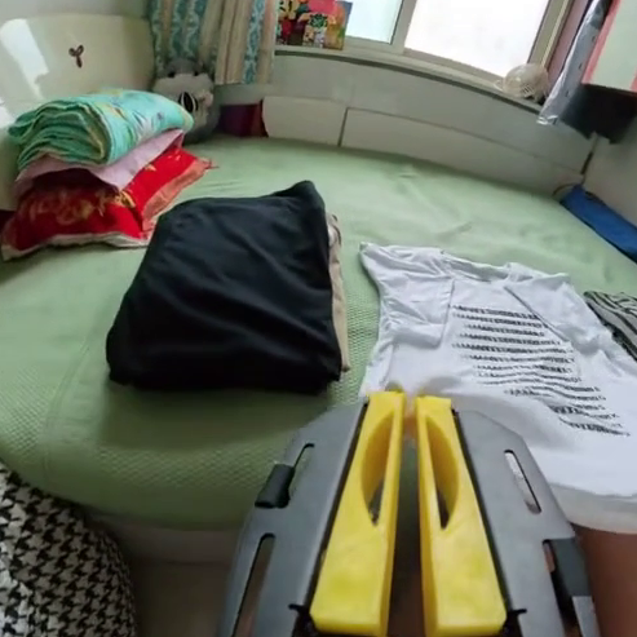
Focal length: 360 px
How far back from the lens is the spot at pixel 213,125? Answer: 148.9 centimetres
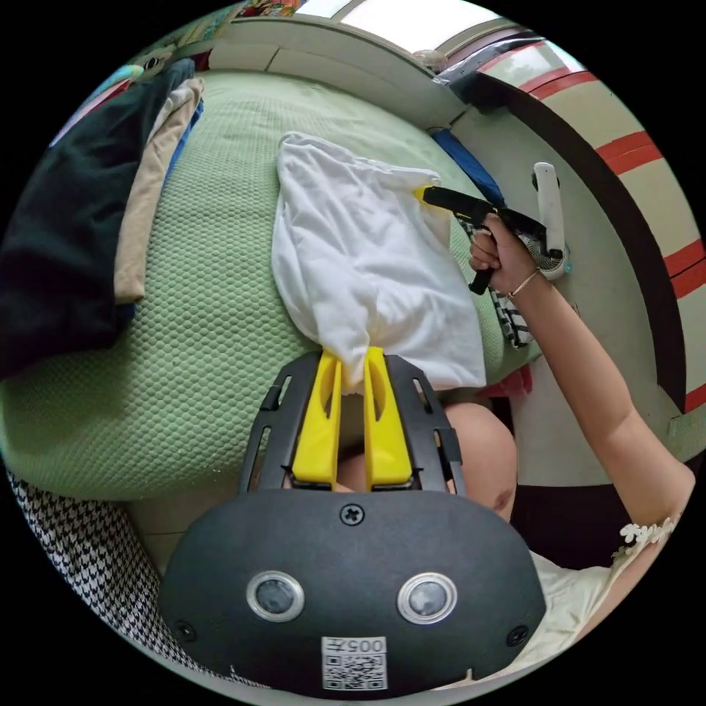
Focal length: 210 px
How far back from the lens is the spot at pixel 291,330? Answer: 16.7 centimetres
